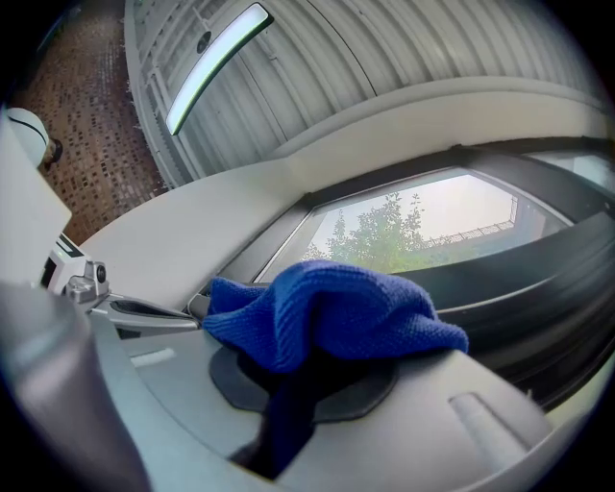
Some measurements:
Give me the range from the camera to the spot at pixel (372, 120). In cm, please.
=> I'd say 58.4 cm.
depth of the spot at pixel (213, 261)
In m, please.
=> Roughly 0.383 m from the viewpoint.
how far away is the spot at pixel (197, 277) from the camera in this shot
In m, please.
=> 0.333 m, roughly.
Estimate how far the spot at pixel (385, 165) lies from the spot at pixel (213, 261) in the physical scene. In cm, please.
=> roughly 91.4 cm
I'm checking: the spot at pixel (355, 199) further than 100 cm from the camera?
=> no
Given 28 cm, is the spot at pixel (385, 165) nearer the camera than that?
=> no
